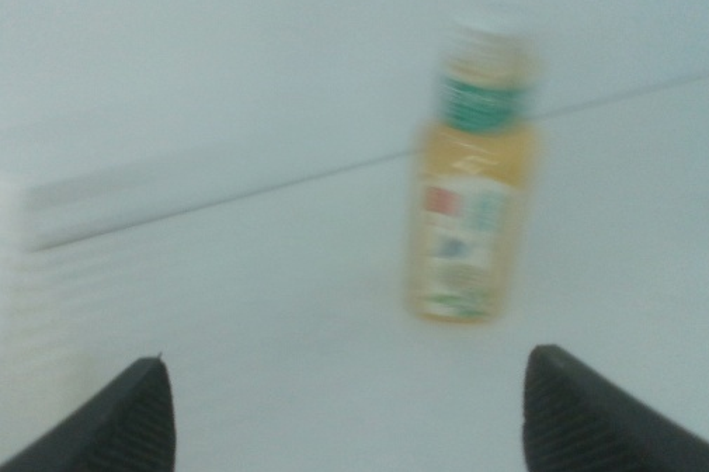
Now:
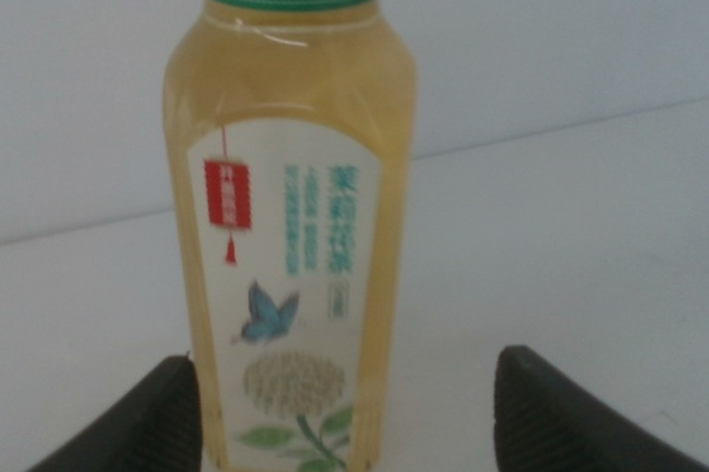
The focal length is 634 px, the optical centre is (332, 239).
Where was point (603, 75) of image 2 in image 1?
[695, 42]
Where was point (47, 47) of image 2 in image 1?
[311, 71]
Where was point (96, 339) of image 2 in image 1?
[345, 242]
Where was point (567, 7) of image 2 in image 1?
[664, 0]
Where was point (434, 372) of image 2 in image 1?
[535, 269]
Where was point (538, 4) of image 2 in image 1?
[639, 2]
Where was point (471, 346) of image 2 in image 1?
[559, 254]
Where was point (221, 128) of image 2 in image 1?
[440, 177]
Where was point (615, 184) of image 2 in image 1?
[685, 138]
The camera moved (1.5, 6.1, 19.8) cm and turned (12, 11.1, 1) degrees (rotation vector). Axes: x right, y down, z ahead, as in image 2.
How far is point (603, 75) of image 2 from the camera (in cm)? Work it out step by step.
Same point in image 1: (695, 42)
Lens distortion: small
Without the rotation = (695, 42) rotated by (-12, -11.1, -1) degrees = (534, 186)
Disparity in y = 186 - 75 = 111 px
Pixels from centre = 186 - 239 = -53 px
Depth = (focal length * move down - pixels from centre * move ahead) / disparity = (634 * 6.1 - (-53) * 19.8) / 111 = (3867.4 - (-1049.4)) / 111 = 4916.8 / 111 = 44.3 cm
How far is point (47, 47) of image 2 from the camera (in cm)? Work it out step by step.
Same point in image 1: (311, 71)
Lens distortion: small
Without the rotation = (311, 71) rotated by (-12, -11.1, -1) degrees = (186, 207)
Disparity in y = 207 - 47 = 160 px
Pixels from centre = 207 - 239 = -32 px
Depth = (focal length * move down - pixels from centre * move ahead) / disparity = (634 * 6.1 - (-32) * 19.8) / 160 = (3867.4 - (-633.6)) / 160 = 4501 / 160 = 28.1 cm
